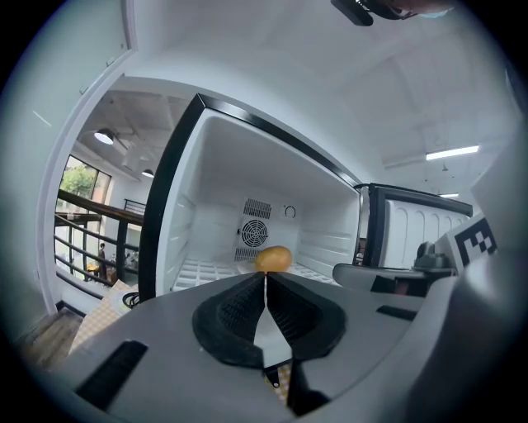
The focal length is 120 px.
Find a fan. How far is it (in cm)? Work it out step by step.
Position in the image: (254, 230)
Edges: (248, 221), (260, 245)
Span in the image = sqrt((260 - 248)^2 + (245 - 221)^2) = 27 px
Actual span: about 8.3 cm
Depth = focal length * actual span / span in the image = 120 * 8.3 / 27 = 36.9 cm
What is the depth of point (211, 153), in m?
0.204
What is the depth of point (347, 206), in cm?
30.3
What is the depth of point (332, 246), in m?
0.317
